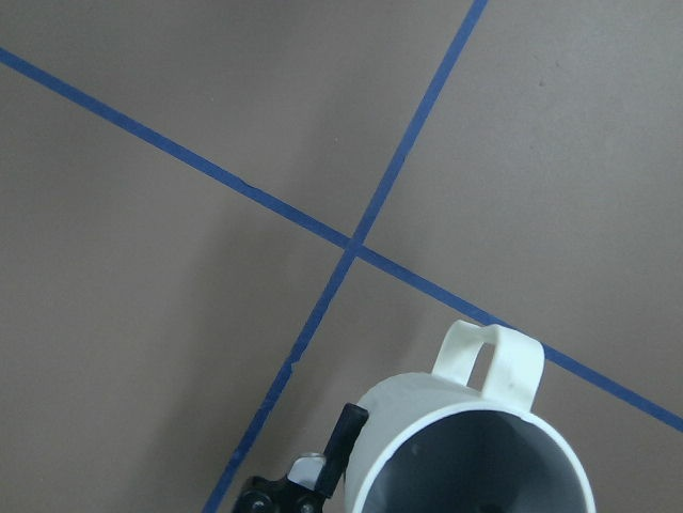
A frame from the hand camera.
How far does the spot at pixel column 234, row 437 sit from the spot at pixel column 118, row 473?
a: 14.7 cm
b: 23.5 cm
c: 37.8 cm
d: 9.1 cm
d
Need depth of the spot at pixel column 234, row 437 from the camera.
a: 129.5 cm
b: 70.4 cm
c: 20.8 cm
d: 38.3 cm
d
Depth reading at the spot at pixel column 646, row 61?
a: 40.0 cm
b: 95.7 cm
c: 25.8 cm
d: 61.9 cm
a
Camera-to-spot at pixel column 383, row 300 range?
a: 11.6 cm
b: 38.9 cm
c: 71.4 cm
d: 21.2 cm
b
